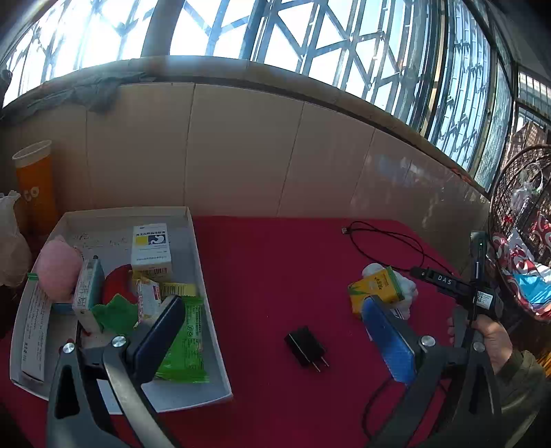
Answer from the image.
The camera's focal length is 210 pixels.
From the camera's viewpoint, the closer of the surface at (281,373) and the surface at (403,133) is the surface at (281,373).
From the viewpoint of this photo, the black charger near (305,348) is 8 inches away.
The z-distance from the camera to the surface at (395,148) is 18 inches.
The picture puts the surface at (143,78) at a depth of 9 inches.
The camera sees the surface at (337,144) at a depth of 16 inches.
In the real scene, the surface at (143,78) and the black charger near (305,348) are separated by 18 inches, point to point.
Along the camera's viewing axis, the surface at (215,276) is 11 inches out.
